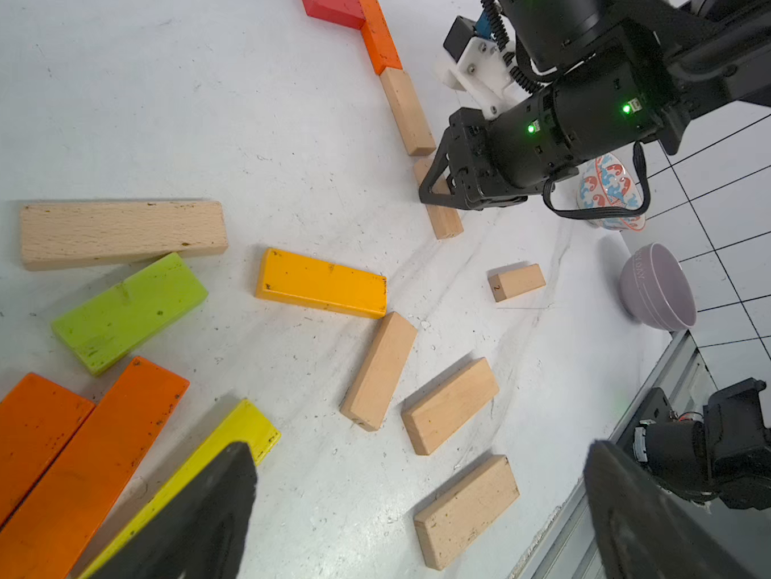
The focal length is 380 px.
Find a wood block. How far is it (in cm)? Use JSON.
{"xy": [71, 233], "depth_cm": 19.0}
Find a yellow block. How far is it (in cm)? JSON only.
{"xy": [298, 280], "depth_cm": 25.2}
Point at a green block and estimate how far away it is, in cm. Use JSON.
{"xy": [154, 297], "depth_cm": 20.1}
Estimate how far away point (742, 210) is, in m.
0.567
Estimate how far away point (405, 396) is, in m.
0.286
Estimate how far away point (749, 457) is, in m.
0.336
